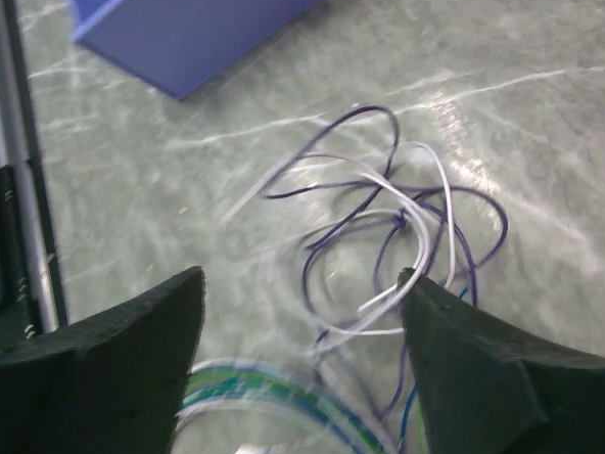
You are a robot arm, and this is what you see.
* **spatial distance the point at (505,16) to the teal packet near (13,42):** Not in the image
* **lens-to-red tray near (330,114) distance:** Red tray not visible
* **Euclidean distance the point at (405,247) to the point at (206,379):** 13.5 centimeters
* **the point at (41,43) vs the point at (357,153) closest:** The point at (357,153)
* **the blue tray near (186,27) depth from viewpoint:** 22.0 centimeters
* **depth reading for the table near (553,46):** 18.1 centimeters
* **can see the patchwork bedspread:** No
